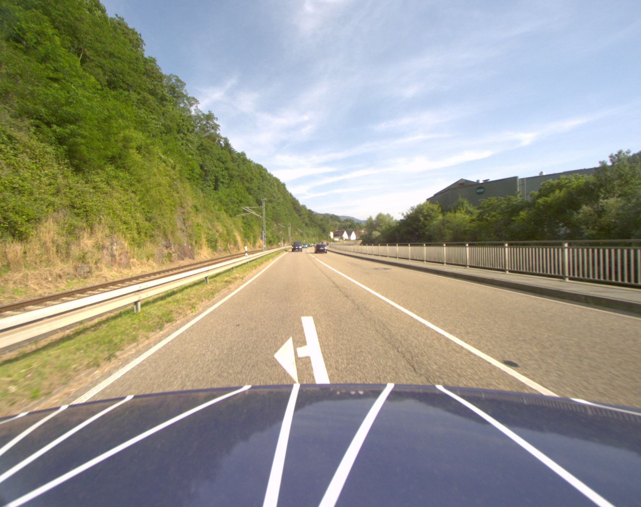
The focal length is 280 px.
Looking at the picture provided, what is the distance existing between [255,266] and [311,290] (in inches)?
307

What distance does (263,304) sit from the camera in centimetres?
768

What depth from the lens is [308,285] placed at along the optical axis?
1061 centimetres

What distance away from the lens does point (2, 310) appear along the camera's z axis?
7.53 metres

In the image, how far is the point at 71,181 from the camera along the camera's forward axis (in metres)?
14.2

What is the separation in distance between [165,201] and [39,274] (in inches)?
671

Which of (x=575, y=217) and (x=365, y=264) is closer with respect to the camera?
(x=365, y=264)

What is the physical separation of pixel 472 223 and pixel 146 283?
60.2m

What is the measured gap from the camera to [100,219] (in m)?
15.4

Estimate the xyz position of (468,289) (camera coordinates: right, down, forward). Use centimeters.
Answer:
(474, 116, 957)

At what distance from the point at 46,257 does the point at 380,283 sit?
14487 mm

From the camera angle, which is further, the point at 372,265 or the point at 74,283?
the point at 372,265

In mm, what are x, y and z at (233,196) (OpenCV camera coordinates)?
(-21090, -13630, 64302)

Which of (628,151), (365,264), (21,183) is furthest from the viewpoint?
(628,151)

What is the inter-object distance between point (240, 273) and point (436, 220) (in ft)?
184

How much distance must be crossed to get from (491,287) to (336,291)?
5.16 metres

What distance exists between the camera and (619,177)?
94.2ft

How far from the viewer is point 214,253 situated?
3801cm

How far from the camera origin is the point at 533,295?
27.0 ft

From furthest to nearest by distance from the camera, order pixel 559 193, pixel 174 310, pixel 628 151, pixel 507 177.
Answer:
pixel 507 177, pixel 559 193, pixel 628 151, pixel 174 310

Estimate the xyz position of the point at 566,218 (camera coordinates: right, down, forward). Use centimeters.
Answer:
(2747, -397, 3389)

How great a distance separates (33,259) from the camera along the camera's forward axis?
1059 cm
